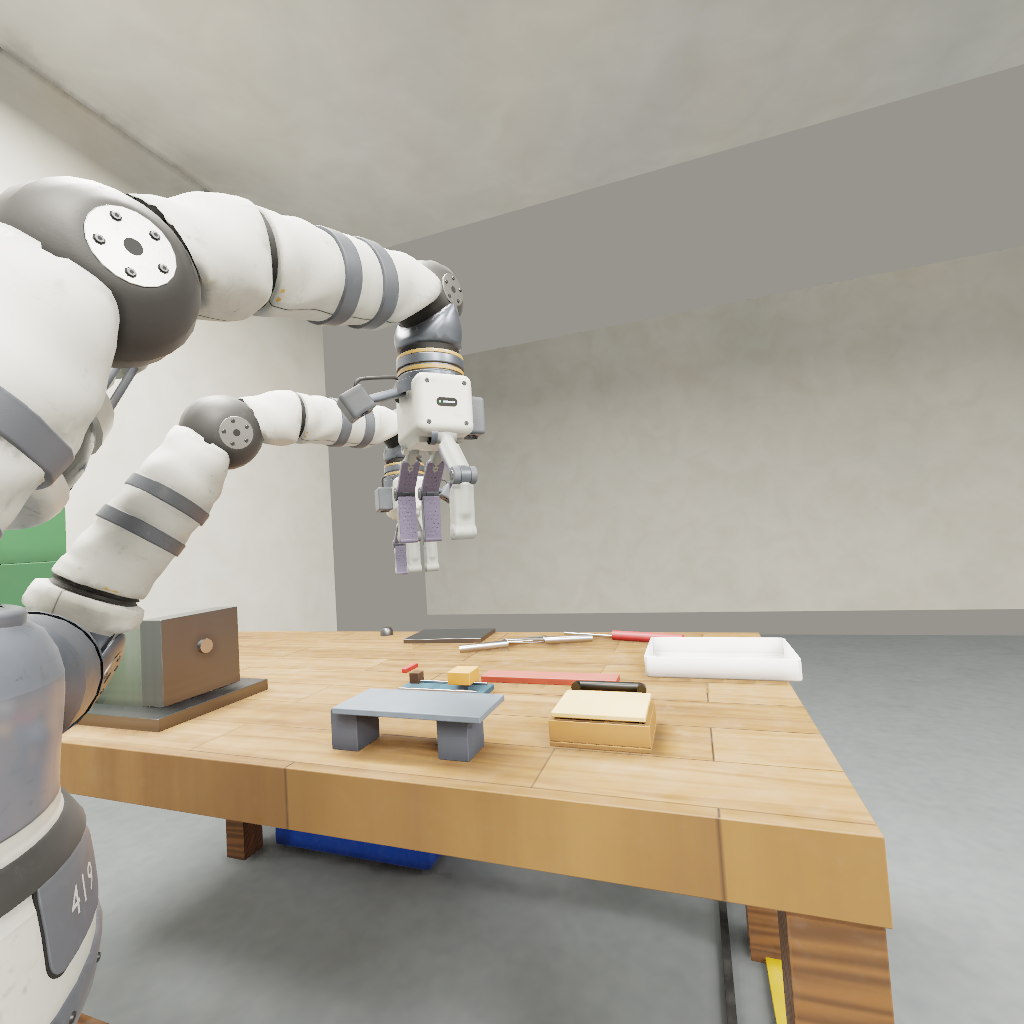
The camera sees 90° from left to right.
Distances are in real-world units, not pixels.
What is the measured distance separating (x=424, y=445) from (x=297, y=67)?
356.3cm

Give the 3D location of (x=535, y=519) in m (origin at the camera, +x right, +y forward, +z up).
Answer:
(0.344, 7.434, -0.110)

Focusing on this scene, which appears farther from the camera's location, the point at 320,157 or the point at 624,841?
the point at 320,157

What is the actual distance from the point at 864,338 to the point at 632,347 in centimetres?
273.9

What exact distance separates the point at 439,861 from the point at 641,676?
1.311m

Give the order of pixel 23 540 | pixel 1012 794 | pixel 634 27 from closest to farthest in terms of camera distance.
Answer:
pixel 23 540
pixel 1012 794
pixel 634 27

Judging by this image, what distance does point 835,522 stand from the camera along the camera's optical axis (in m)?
6.168

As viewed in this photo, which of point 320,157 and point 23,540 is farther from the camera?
point 320,157

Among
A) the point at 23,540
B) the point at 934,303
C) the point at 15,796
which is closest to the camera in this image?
the point at 15,796

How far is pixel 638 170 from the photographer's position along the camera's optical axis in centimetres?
382.7

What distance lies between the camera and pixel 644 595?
22.631ft

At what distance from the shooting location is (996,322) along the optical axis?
568.8cm

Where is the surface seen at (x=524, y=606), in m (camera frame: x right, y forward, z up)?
(0.184, 7.463, -1.390)

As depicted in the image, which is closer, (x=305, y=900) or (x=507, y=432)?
(x=305, y=900)

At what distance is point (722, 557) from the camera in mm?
6582

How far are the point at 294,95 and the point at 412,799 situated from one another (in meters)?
3.857

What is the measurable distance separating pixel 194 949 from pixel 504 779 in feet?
5.176

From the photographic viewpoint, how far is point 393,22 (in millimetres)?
2621

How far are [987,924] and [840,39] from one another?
4.132m

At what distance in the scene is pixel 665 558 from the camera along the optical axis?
6.817 metres

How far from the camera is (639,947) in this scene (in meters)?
1.419

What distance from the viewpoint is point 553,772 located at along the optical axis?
68.5cm

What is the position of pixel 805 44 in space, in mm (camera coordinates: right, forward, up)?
(1672, 2891, 2664)
